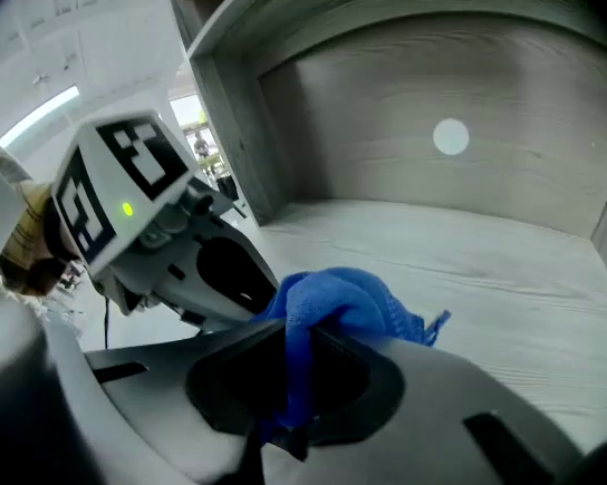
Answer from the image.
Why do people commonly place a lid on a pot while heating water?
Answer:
A lid retains heat, so the water boils sooner.
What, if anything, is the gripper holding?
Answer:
The gripper is holding a blue cloth.
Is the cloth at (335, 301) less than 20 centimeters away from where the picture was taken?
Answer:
yes
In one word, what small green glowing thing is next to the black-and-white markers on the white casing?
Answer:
Light
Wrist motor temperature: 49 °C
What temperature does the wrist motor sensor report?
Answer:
The wrist motor sensor reports 49 °C.
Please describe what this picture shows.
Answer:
The picture shows a gripper grasping a blue cloth in front of a grey wooden shelf or cabinet, with a bright room visible at the left.
